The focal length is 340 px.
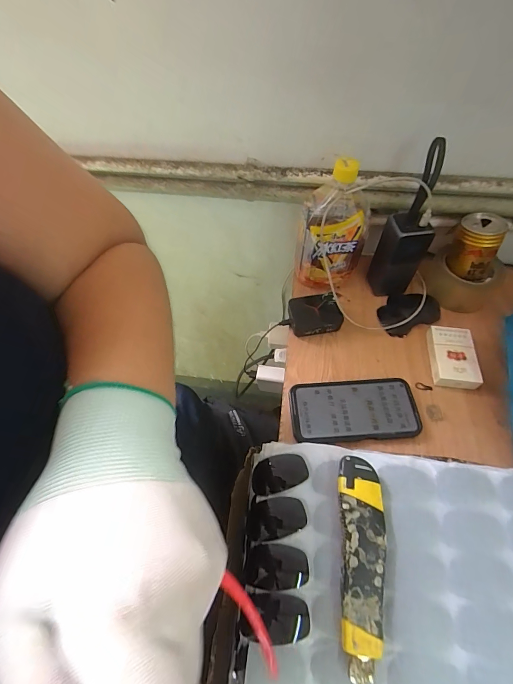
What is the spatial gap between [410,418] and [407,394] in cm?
3.6

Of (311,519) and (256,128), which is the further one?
(256,128)

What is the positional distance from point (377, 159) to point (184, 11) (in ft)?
1.122

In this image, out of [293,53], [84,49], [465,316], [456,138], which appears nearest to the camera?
[293,53]

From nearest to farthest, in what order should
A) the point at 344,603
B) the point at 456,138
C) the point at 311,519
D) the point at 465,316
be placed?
the point at 344,603 → the point at 311,519 → the point at 456,138 → the point at 465,316

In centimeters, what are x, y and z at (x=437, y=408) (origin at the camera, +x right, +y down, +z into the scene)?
(24.7, 9.1, 47.0)

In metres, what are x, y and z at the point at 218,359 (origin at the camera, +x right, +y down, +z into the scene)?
(-0.117, 0.055, 1.067)

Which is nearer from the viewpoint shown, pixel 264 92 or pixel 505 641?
pixel 505 641

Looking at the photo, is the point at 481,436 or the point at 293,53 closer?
the point at 293,53

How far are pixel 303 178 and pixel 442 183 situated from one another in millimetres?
201

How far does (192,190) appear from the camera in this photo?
1.777 ft

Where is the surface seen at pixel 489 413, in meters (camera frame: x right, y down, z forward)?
(0.316, 0.096, 0.467)

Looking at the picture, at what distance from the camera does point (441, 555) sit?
0.995 ft

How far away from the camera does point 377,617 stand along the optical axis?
26.6 cm

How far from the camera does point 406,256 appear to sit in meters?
0.500

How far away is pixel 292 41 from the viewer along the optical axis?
13.70 inches

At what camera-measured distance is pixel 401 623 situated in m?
0.278

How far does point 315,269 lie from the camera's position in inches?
21.28

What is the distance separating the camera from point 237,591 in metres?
0.215

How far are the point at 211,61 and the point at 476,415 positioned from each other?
569mm

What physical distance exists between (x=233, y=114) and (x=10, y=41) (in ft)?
0.951

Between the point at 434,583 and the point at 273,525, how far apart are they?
145mm

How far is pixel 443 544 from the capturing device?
0.308m
